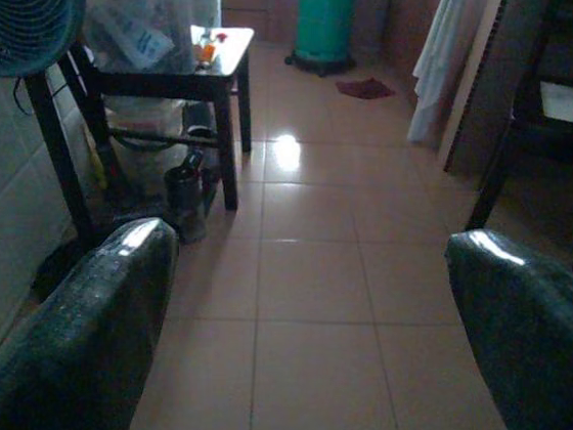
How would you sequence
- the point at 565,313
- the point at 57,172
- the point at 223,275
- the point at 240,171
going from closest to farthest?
the point at 565,313 → the point at 57,172 → the point at 223,275 → the point at 240,171

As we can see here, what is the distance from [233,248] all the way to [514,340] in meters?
1.07

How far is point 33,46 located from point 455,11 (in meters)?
1.20

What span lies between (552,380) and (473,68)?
1400mm

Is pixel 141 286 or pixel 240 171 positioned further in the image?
pixel 240 171

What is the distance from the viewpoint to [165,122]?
1188 mm

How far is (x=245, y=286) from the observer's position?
3.375 ft

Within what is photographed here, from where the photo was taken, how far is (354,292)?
1.02 metres

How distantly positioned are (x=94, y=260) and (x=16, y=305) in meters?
1.03

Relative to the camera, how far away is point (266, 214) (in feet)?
4.07

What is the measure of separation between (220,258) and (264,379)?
355 millimetres

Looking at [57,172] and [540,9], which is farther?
[540,9]

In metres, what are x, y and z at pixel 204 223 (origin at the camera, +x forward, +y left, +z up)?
(1.145, 0.228, -0.024)

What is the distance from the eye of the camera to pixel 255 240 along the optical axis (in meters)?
1.15

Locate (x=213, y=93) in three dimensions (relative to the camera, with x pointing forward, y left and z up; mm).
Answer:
(1015, 180, 298)

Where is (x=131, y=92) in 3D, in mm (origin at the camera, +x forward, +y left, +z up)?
(1023, 386, 305)

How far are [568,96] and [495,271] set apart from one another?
44.64 inches

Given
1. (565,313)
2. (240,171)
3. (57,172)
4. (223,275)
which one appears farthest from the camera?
(240,171)

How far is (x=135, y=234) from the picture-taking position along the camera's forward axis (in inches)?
3.23

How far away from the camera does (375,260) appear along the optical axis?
43.61 inches

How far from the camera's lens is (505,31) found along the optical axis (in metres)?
1.16

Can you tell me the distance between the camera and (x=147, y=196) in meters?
1.23

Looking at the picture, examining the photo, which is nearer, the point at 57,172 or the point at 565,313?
the point at 565,313
